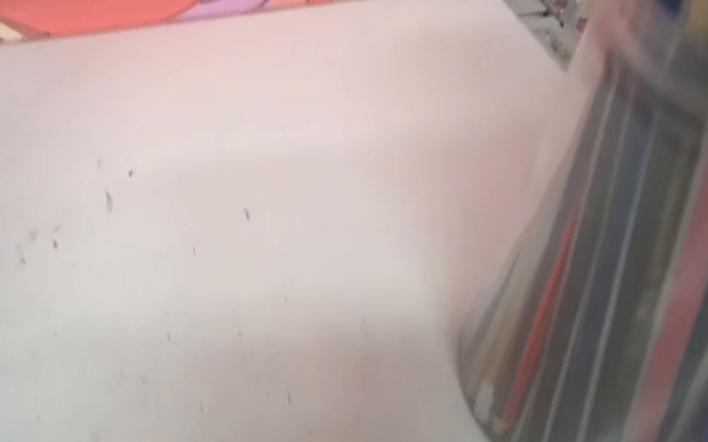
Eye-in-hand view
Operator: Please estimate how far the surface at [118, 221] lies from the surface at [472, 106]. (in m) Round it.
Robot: Straight line: 0.21 meters.
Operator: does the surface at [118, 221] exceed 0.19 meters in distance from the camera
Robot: Yes
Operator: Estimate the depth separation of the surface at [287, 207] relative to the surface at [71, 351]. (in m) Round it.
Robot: 0.06 meters, approximately.
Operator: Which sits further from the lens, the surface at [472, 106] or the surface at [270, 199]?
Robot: The farther one is the surface at [472, 106].
